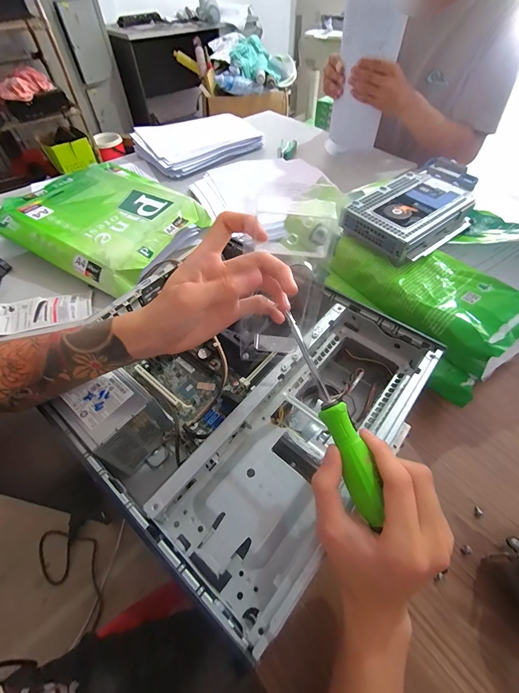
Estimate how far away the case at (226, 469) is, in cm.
36.5
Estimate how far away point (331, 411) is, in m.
0.227
